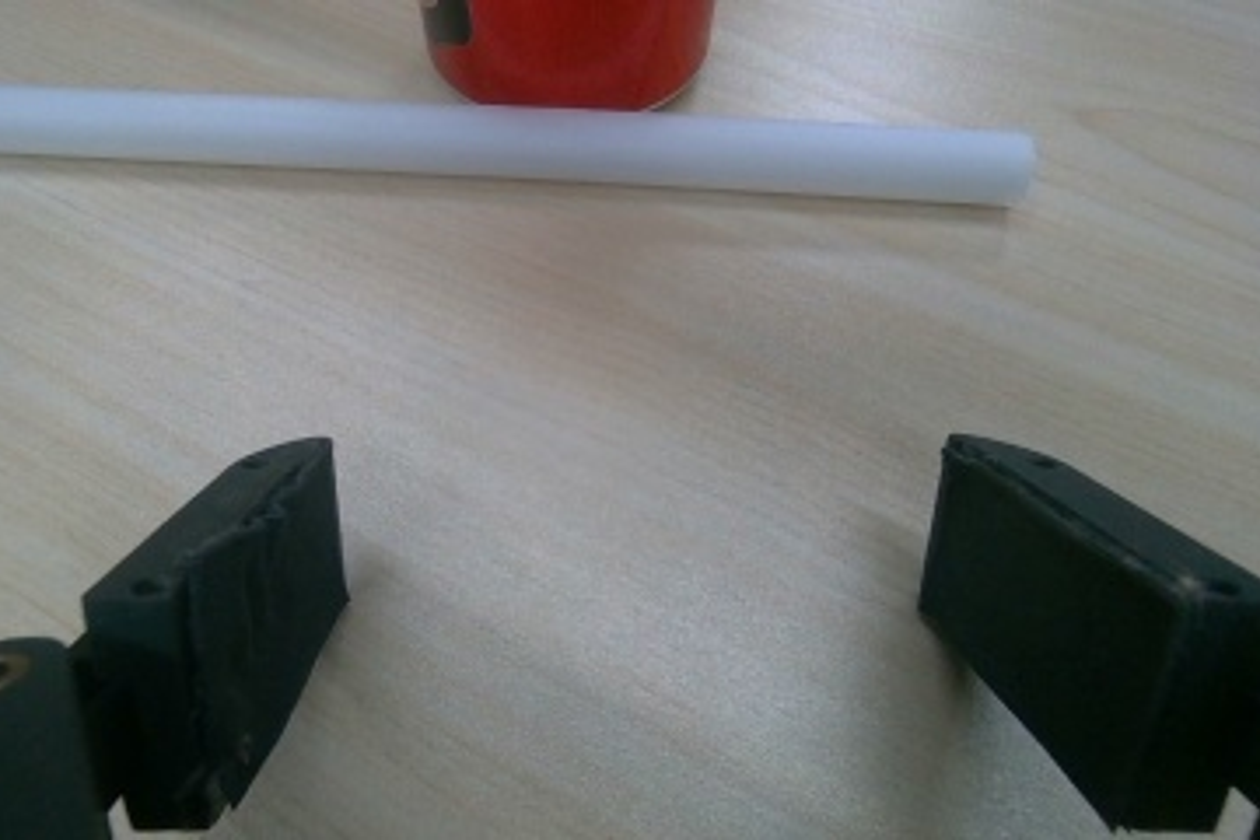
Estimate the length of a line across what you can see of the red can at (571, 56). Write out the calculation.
Physical span ~ 5.2 cm
Endpoints: (432, 56), (705, 56)
Span in pixels = 705 - 432 = 273 px
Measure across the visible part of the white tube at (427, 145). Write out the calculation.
Physical span ~ 1.2 cm
Endpoints: (426, 173), (429, 103)
Span in pixels = sqrt((429 - 426)**2 + (173 - 103)**2) = 70 px
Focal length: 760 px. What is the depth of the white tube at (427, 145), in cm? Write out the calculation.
Distance = focal length * physical span / span in pixels = 760 * 1.2 / 70 = 13.0 cm
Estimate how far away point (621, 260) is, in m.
0.132
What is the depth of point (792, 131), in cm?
13.5
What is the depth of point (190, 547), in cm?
6.3
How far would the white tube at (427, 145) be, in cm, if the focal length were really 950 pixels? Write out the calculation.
Distance = focal length * physical span / span in pixels = 950 * 1.2 / 70 = 16.3 cm
